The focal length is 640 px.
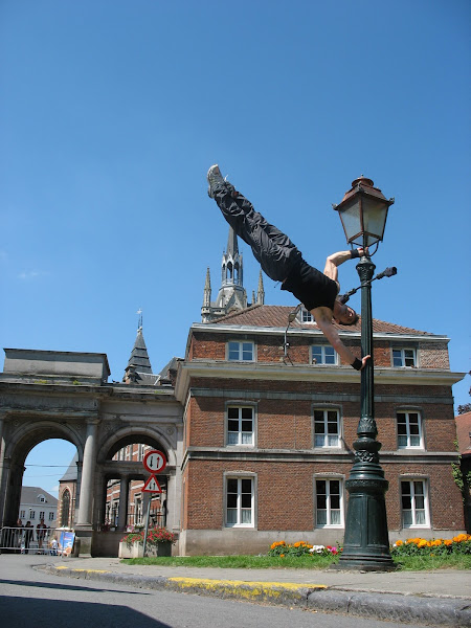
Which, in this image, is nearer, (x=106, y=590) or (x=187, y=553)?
(x=106, y=590)

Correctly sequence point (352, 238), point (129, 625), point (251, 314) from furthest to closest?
point (251, 314)
point (352, 238)
point (129, 625)

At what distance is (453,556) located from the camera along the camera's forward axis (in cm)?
1123

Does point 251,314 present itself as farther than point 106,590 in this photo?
Yes

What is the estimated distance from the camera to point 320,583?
285 inches

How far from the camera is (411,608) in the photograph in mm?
5621

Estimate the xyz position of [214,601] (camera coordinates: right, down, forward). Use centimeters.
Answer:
(-25, 332, 742)

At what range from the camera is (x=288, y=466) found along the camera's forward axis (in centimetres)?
2683

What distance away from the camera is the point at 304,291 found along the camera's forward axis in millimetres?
8680

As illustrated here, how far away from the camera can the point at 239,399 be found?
27312 mm

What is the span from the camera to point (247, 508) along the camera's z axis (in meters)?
26.3

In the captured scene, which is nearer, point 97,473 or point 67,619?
point 67,619

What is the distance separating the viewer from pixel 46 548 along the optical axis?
1159 inches

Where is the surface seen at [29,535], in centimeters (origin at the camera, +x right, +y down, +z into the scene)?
(-962, 1035, 3000)

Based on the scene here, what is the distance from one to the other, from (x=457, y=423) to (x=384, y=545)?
33.5 metres

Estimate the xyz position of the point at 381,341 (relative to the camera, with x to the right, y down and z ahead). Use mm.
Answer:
(6632, 1260, 29141)

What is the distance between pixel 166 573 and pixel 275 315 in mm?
20972

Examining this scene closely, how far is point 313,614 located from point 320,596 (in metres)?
0.31

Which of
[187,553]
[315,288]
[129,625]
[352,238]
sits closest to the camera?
[129,625]

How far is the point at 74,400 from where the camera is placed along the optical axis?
101 ft

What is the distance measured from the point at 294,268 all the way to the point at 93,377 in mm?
24438

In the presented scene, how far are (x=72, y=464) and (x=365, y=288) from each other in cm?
6901

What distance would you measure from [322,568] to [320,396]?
57.4 feet
